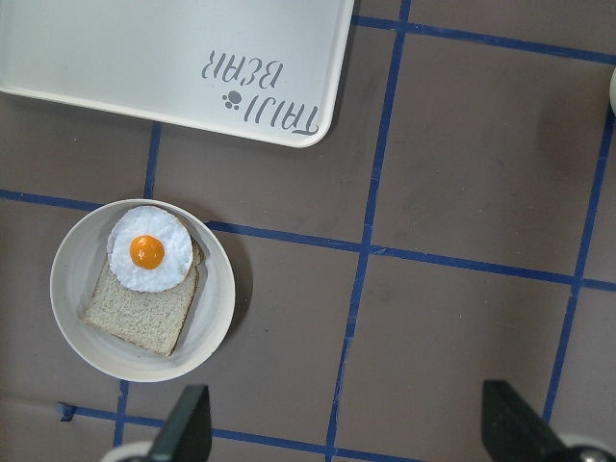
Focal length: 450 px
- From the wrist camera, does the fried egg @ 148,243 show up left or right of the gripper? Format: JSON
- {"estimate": "left"}
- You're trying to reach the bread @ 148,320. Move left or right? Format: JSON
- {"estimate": "left"}
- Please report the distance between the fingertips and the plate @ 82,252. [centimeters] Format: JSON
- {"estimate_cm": 42}
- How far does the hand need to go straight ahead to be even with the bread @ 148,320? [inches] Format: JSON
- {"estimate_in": 13}
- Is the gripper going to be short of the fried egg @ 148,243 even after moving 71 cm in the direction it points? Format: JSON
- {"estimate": false}
